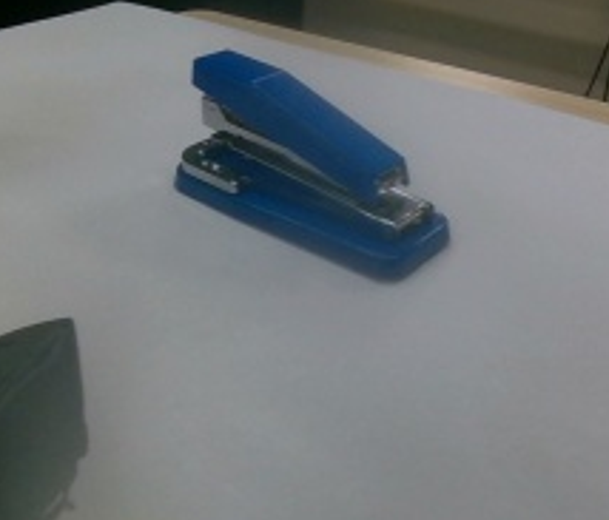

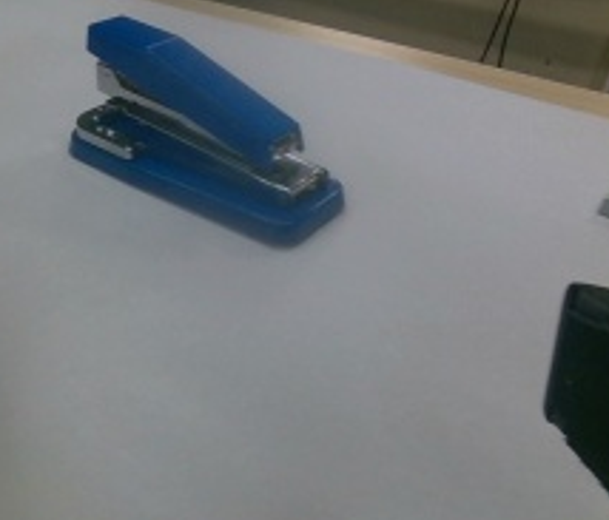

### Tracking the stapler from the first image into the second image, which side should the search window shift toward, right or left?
Left.

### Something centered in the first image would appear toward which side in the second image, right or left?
Left.

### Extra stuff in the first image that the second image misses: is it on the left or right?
Left.

